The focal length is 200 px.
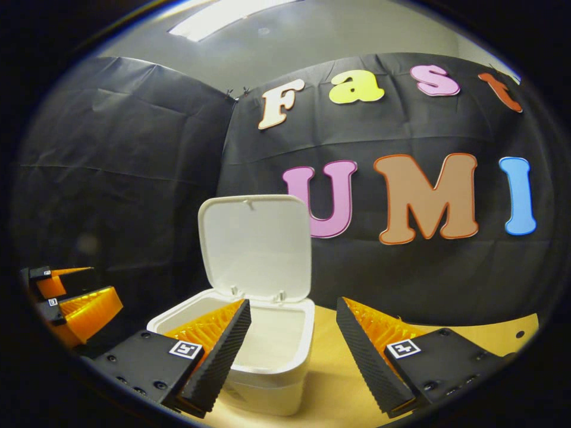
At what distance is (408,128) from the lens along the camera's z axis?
52.5 cm

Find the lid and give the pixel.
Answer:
(256, 246)

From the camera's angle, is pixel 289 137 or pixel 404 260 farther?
pixel 289 137

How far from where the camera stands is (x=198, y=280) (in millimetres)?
908

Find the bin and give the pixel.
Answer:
(278, 351)

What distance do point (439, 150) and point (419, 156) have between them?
80 mm

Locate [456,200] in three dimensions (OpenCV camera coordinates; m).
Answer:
(0.526, -0.066, 0.435)

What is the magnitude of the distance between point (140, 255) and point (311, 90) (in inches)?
47.69

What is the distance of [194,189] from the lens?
0.94 meters

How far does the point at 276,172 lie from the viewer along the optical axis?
864 mm

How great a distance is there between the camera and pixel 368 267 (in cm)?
62.2

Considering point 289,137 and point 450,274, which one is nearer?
point 450,274

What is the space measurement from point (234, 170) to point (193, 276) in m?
0.68

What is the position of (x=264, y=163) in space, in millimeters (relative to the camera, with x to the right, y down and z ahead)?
(-97, -274, 905)

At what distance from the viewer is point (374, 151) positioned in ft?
1.98

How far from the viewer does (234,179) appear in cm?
103.9

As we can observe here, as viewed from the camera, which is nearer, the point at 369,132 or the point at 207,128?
the point at 369,132

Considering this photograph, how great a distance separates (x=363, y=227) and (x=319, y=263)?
0.24 metres

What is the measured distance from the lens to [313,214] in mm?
743
